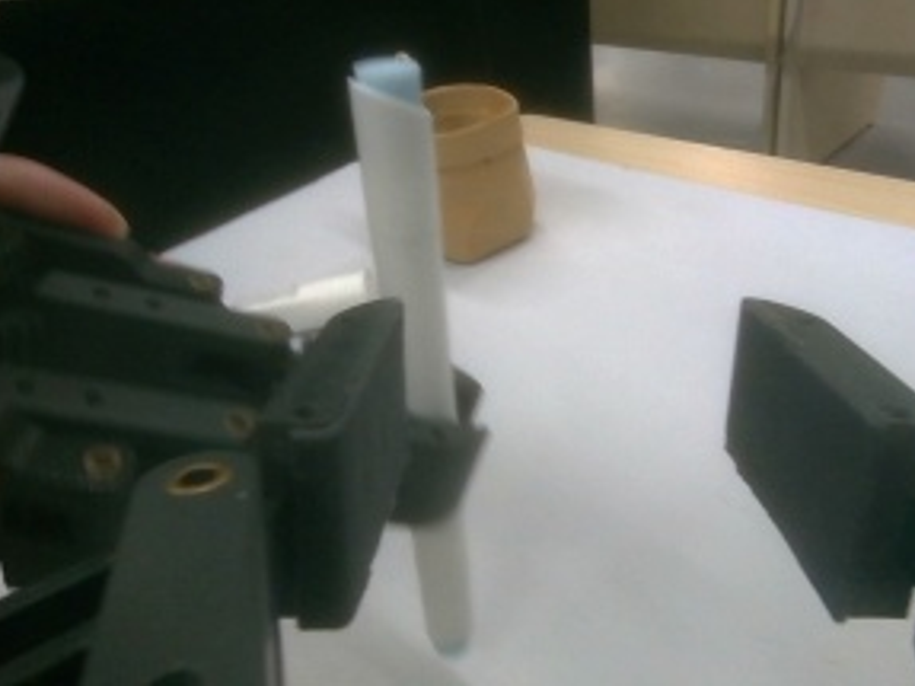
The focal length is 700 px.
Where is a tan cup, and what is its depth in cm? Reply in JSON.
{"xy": [479, 135], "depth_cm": 34.9}
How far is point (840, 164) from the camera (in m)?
1.909
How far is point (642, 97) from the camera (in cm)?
253.8
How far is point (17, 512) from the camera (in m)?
0.105
